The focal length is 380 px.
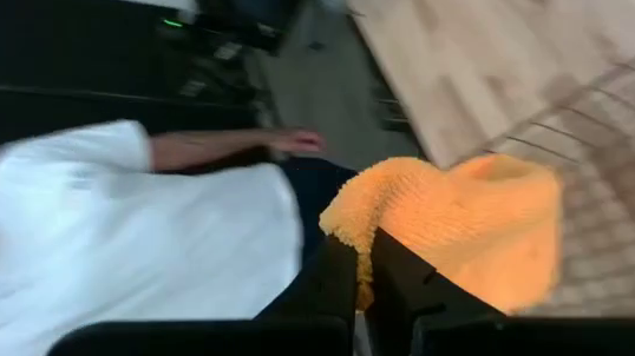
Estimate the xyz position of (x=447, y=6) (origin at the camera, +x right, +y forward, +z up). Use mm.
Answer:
(196, 567, 258)

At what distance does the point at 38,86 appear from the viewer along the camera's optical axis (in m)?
2.297

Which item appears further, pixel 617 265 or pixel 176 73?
pixel 176 73

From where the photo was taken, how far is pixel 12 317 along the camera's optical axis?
45.5 cm

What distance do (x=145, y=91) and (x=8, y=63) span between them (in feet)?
2.419

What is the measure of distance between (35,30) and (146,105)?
2.489 ft

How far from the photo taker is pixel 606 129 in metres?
0.411

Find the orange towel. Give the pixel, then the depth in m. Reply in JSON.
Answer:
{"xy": [355, 218], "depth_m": 0.102}

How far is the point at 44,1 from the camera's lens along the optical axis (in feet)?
7.930

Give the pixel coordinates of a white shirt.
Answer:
(117, 233)

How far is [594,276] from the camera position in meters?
0.423

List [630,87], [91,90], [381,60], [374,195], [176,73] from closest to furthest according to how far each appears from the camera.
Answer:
[374,195] → [630,87] → [381,60] → [91,90] → [176,73]

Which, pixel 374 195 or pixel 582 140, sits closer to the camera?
pixel 374 195

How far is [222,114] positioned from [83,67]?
2.994ft

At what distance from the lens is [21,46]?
229.7 cm

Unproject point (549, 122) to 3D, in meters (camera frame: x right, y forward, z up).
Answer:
(0.282, 0.458, 0.068)

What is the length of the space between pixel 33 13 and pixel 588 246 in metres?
3.037

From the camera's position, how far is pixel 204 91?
2797mm

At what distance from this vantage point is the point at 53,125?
7.496 ft
